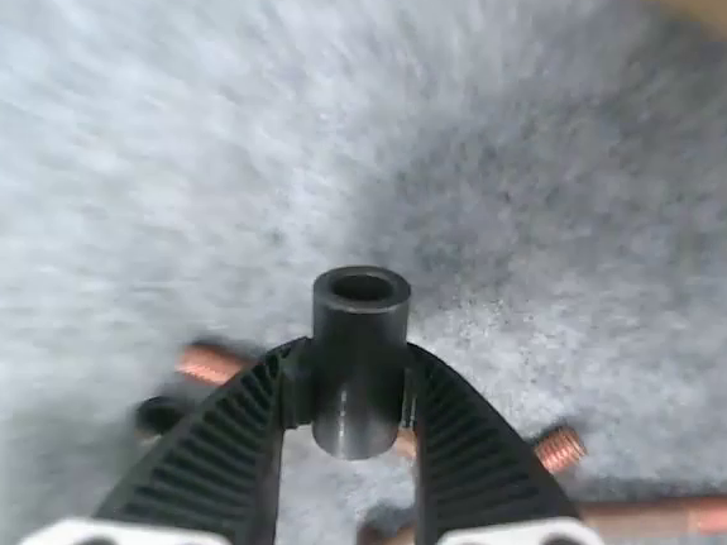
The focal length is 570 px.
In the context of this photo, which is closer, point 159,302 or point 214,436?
point 214,436

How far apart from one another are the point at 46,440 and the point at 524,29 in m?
0.160

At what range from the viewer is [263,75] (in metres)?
0.119

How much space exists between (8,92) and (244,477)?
0.097 meters

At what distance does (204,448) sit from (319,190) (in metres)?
0.061

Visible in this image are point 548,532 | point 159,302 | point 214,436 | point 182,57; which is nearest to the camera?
point 548,532

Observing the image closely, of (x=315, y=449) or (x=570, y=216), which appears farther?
(x=315, y=449)

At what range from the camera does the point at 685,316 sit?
0.137 meters

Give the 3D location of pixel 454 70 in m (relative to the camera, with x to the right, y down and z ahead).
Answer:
(0.019, -0.042, 0.117)

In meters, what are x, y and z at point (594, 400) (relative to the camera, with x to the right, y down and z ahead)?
(0.059, 0.033, 0.148)

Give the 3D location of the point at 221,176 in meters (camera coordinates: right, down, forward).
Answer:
(-0.032, -0.022, 0.129)

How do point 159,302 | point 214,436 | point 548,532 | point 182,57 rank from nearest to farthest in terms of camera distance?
point 548,532
point 214,436
point 182,57
point 159,302

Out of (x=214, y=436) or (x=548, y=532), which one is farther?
(x=214, y=436)

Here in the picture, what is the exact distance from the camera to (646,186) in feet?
0.411

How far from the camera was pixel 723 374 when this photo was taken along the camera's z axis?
0.470 feet

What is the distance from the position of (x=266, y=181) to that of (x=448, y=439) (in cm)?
6.8

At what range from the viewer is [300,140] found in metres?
0.124

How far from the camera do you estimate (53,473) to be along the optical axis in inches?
6.52

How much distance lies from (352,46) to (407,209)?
0.120 ft

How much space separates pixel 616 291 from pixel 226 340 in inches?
3.76

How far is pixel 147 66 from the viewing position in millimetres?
120

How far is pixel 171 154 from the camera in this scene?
0.128m

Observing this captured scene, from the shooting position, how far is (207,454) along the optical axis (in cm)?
9.2
